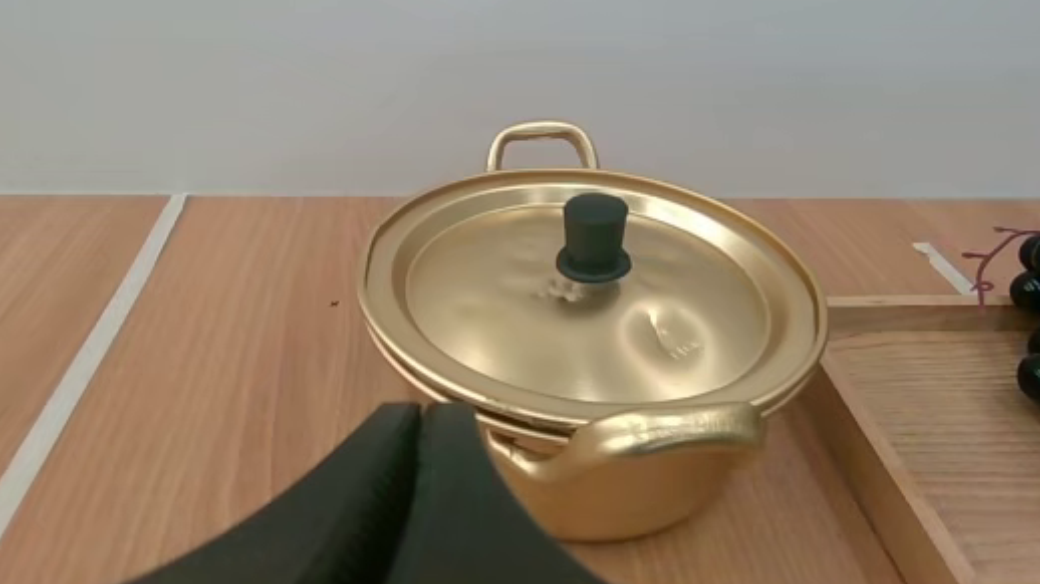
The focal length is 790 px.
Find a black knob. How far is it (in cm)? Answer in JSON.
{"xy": [591, 259], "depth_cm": 27.8}
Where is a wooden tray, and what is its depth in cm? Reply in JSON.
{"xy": [1006, 526], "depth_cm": 27.4}
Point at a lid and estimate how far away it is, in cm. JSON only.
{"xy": [551, 296], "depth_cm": 27.0}
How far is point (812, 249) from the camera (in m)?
0.456
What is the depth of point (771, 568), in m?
0.266
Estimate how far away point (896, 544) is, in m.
0.268
